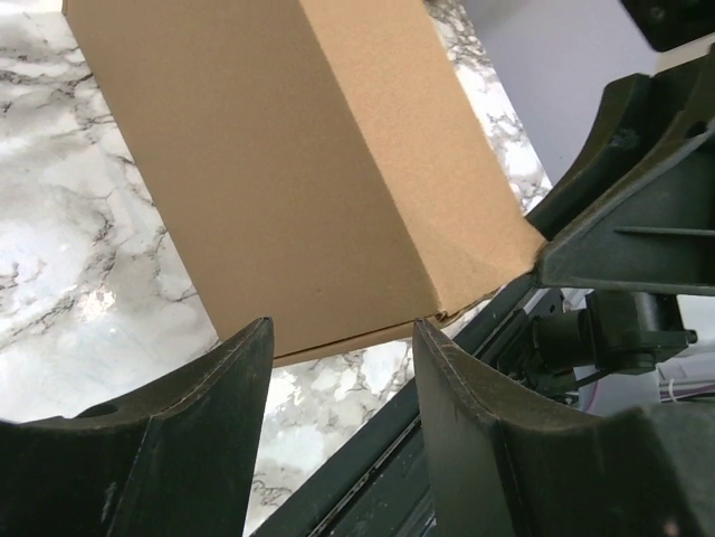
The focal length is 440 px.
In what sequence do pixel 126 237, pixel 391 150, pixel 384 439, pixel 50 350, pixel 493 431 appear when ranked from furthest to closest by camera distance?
pixel 384 439
pixel 126 237
pixel 50 350
pixel 391 150
pixel 493 431

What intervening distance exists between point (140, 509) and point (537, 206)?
0.634 feet

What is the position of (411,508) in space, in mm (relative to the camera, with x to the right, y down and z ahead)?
(41, 186, 345)

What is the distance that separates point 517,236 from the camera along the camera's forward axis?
0.600ft

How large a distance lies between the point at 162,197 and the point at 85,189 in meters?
0.043

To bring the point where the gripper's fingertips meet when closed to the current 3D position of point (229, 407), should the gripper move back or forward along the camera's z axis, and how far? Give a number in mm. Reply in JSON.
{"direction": "back", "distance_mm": 50}

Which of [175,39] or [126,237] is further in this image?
[126,237]

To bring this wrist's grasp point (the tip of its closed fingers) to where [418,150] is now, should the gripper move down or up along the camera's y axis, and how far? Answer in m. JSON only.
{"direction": "up", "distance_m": 0.067}

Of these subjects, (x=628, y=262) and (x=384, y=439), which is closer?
(x=628, y=262)

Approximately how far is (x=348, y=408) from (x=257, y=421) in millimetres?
218

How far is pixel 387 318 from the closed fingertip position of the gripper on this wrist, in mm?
27

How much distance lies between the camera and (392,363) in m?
0.374

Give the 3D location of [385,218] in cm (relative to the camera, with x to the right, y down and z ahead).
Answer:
(0.9, -2.0, 16.0)

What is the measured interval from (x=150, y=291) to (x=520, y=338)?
1.284 ft

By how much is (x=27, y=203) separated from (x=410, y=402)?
306mm

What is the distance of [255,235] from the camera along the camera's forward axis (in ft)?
0.701

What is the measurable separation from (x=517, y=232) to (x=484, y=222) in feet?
0.057

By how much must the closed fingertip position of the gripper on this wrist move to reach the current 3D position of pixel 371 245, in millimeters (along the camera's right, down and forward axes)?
(11, -29, 17)

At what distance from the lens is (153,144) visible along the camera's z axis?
25.8 cm

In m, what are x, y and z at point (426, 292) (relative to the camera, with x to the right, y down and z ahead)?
(0.024, 0.007, 0.158)

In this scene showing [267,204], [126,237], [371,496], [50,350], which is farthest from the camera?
[371,496]

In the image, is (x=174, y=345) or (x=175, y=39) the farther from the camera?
(x=174, y=345)

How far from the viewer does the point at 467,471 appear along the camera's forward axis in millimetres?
75

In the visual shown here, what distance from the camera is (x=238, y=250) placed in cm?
22.8

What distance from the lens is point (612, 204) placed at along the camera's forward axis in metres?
0.168

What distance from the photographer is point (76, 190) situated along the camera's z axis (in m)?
0.256

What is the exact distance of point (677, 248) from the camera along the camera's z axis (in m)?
0.175
